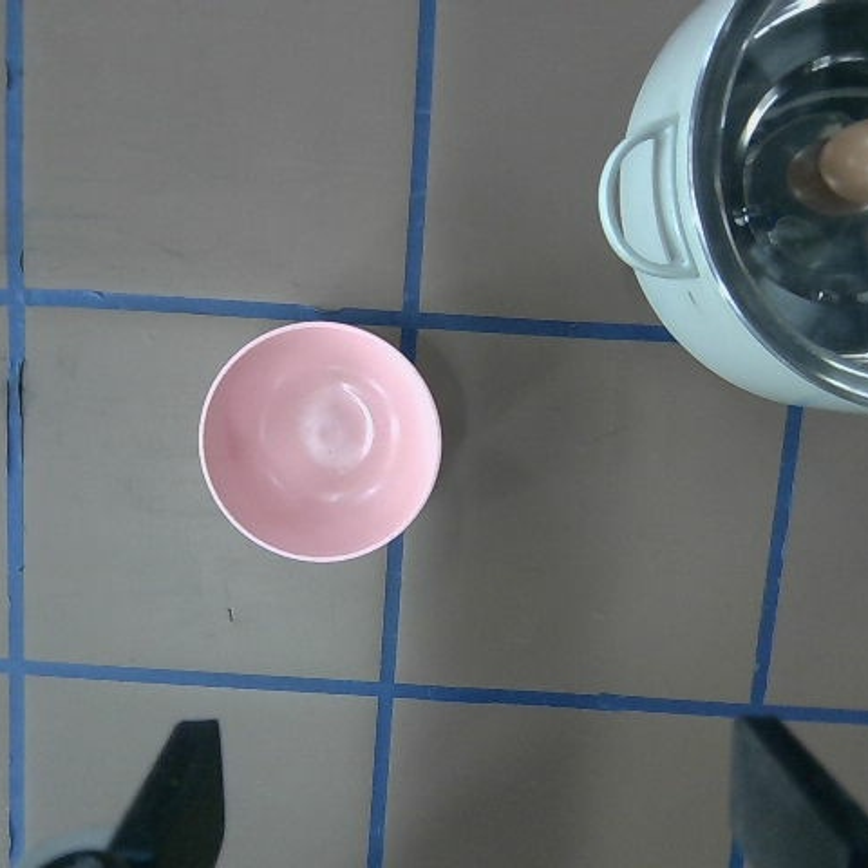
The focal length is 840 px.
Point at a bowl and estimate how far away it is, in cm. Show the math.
Location: (319, 416)
Endpoints: (199, 442), (440, 442)
Apparent size = 440 - 199 = 241 px
Physical size: about 13.4 cm
Distance from the camera = focal length * physical size / apparent size = 840 * 13.4 / 241 = 46.7 cm
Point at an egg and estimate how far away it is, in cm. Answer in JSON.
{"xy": [858, 158], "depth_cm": 42.2}
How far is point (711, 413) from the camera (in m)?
0.515
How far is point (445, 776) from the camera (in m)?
0.551
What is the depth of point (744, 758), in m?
0.140
